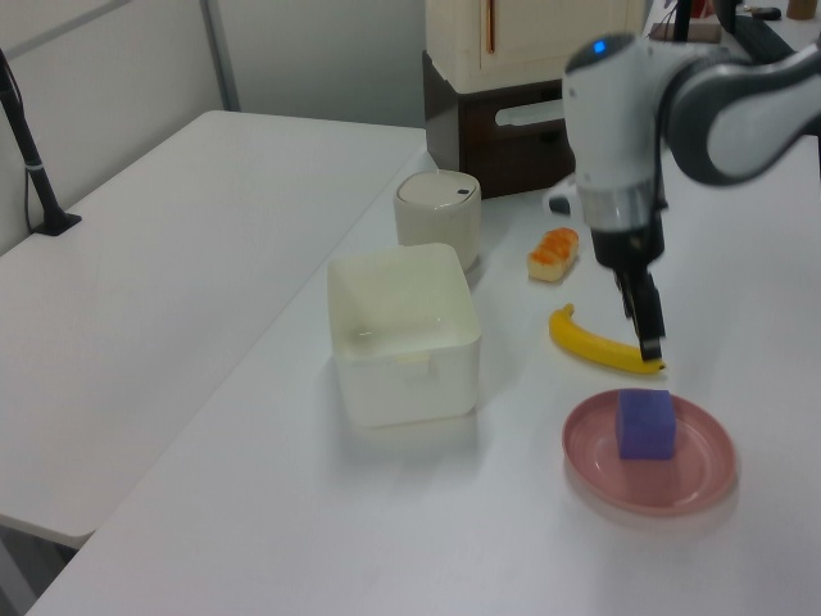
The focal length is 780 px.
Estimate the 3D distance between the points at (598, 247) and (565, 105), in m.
0.164
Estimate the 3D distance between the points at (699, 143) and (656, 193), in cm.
12.5
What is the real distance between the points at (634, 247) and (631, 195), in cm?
6.3
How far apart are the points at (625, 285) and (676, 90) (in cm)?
23.3
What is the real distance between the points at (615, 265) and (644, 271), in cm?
3.2
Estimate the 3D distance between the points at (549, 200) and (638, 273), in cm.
12.6
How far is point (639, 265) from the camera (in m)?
0.840
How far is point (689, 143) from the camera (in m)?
0.688
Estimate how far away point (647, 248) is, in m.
0.833
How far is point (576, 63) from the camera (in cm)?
74.9
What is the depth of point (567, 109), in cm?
77.3
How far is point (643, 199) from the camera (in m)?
0.796
